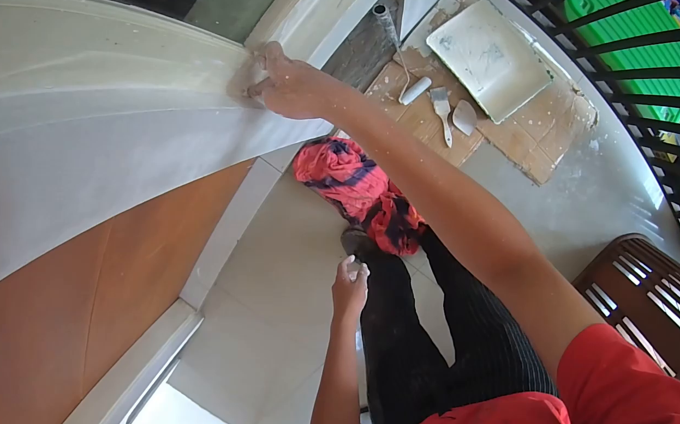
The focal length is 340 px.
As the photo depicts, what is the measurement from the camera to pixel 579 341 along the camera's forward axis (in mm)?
180

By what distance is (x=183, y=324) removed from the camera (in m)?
1.257

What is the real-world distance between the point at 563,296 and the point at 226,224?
1142 millimetres

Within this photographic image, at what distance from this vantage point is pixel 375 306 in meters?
0.826

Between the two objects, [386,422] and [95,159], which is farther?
[386,422]

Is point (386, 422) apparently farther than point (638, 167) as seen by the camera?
No

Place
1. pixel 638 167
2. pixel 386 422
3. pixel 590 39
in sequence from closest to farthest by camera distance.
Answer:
pixel 386 422 → pixel 590 39 → pixel 638 167

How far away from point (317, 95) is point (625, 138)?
1251 millimetres

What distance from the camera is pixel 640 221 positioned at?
1.017 m

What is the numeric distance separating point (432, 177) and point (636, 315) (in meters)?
1.035

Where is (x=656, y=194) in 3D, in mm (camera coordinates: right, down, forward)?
(1322, -127, 935)

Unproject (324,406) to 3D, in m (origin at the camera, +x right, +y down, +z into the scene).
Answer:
(-0.021, 0.256, 0.391)

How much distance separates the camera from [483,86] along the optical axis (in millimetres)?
944

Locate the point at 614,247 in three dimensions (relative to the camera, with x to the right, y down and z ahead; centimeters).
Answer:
(112.1, 10.8, 102.7)

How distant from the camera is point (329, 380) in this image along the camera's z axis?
433 millimetres

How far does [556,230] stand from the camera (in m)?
1.072

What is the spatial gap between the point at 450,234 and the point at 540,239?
103.7 centimetres

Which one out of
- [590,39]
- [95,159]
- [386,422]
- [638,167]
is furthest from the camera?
[638,167]

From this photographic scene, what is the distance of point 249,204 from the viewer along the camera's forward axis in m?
1.168

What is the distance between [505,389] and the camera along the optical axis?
0.415 m

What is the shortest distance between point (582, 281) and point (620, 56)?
2.922ft

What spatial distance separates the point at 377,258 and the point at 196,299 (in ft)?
2.667

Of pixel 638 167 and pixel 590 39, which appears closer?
pixel 590 39
